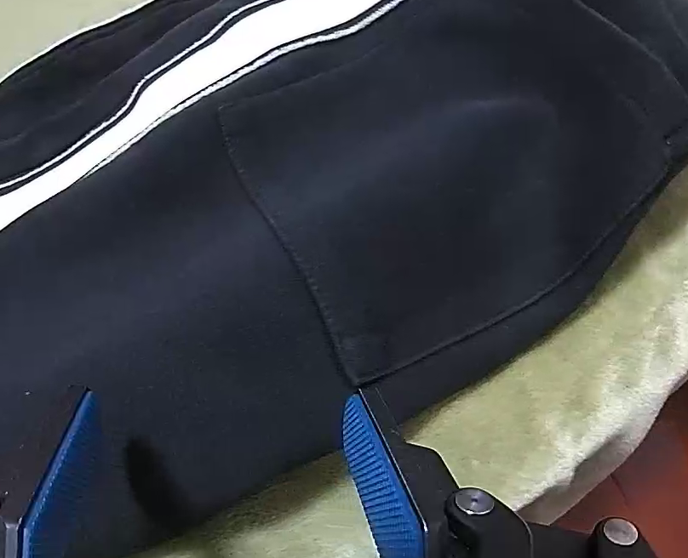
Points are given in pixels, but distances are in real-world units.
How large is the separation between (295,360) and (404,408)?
0.123 feet

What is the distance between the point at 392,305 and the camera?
17.0cm

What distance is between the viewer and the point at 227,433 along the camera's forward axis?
15.2cm

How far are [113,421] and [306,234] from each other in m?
0.089

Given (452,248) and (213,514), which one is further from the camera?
(452,248)

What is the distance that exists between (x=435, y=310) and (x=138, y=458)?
10.6 cm

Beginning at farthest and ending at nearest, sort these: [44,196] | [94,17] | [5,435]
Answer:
[94,17], [44,196], [5,435]

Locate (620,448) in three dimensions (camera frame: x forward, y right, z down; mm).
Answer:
(182, 114, 66)

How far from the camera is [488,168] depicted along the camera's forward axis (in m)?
0.192

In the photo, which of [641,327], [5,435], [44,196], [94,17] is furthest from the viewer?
[94,17]

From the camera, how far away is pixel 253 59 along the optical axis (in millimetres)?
241

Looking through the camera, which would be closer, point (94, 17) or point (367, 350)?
point (367, 350)

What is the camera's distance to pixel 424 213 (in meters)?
0.183

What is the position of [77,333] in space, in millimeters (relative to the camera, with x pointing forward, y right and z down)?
(169, -94, 20)

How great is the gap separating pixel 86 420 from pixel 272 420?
0.066 metres

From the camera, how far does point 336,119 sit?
0.221 m

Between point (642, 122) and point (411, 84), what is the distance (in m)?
0.104

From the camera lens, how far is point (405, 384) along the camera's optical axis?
6.41 inches

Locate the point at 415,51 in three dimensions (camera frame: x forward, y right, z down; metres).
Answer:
(0.232, 0.038, -0.106)

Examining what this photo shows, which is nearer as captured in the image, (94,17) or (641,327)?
(641,327)

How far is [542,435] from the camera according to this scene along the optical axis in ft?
0.539

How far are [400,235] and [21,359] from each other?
14.5 cm

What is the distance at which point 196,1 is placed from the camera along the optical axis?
275 mm
